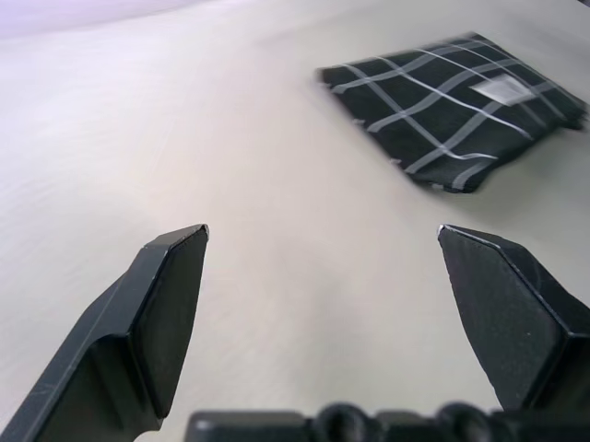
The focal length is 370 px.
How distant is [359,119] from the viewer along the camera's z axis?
25.6cm

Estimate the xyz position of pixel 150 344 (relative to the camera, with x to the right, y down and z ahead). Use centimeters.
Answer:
(-2.6, 2.2, 6.5)

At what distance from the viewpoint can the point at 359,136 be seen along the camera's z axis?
251 mm

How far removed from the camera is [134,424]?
0.214ft

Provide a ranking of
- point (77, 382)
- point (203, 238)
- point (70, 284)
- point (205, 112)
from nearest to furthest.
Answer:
1. point (77, 382)
2. point (203, 238)
3. point (70, 284)
4. point (205, 112)

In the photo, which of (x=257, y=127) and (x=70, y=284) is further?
(x=257, y=127)

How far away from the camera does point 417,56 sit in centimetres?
29.7

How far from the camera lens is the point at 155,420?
0.068 meters

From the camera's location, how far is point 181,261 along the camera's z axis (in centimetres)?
7.8

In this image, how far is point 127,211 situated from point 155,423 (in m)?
0.129

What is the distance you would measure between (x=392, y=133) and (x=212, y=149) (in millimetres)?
122

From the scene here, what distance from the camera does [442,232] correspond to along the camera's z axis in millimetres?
106

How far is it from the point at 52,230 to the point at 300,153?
14.0 cm

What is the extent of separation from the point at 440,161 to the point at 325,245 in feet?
0.333

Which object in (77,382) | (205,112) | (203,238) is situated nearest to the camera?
(77,382)

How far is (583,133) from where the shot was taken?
0.286 m

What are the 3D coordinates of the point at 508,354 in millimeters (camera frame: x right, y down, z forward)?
(42, 26, 71)

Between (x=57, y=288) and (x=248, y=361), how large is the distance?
8.5 cm

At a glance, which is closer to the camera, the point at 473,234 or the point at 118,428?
the point at 118,428

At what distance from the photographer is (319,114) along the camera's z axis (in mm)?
255

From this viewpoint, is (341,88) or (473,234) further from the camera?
(341,88)

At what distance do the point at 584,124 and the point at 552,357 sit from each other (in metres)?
0.322

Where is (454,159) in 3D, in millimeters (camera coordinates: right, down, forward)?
(103, -40, 232)
